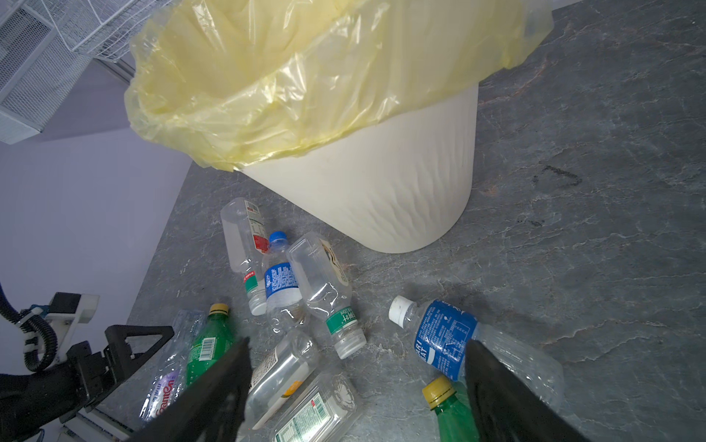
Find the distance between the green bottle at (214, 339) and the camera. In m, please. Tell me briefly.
0.398 metres, roughly.
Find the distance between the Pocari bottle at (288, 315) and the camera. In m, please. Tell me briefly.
0.351 metres, roughly.
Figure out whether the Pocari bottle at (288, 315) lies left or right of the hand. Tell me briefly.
It's left for the Pocari bottle at (288, 315).
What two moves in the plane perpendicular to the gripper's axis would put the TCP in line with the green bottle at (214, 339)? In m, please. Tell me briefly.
Move the gripper 0.226 metres left and 0.262 metres down.
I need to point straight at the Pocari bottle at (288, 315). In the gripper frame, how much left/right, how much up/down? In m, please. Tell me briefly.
The gripper should go 0.095 metres left and 0.192 metres down.
